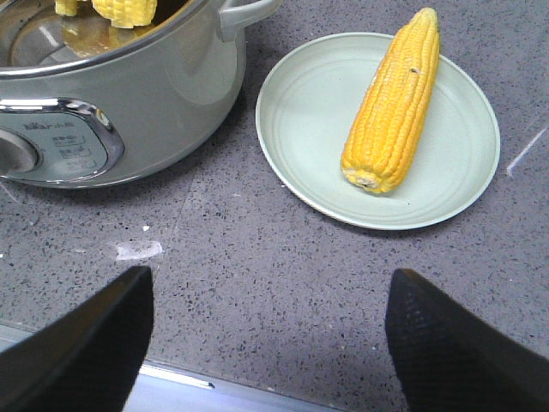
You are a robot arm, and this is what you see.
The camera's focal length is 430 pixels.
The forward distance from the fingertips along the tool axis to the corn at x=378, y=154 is 19.2 centimeters.
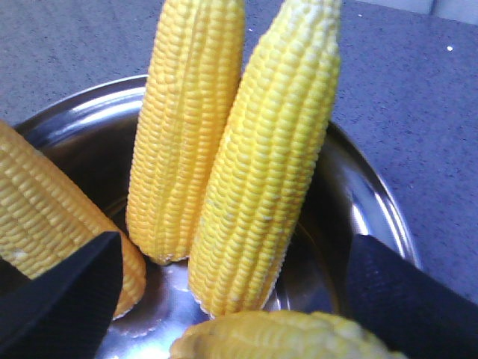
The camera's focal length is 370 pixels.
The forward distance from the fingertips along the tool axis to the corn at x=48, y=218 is 6.0 centimeters.
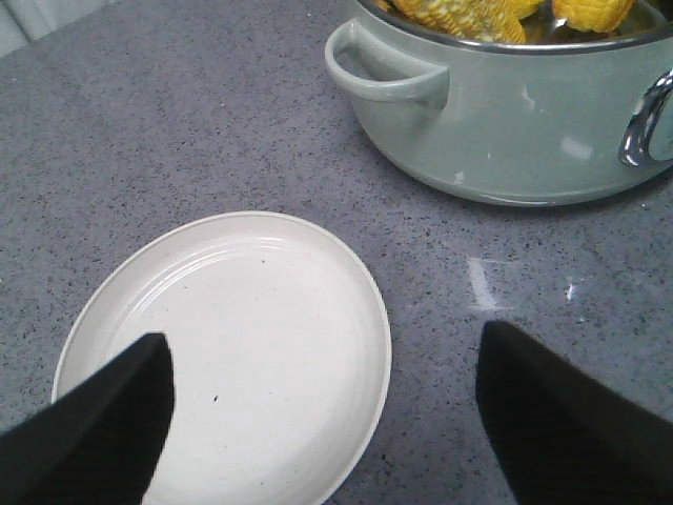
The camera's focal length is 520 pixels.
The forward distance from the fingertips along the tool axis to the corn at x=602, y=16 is 25.5 centimeters.
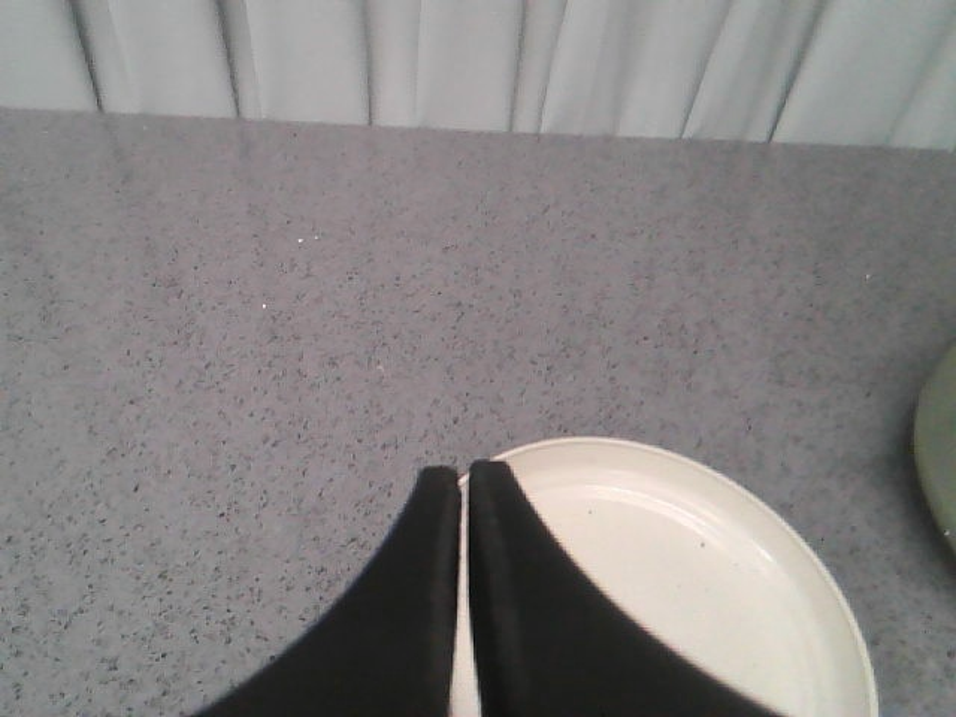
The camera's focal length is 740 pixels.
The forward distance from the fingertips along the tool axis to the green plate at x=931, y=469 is 20.5 centimeters.
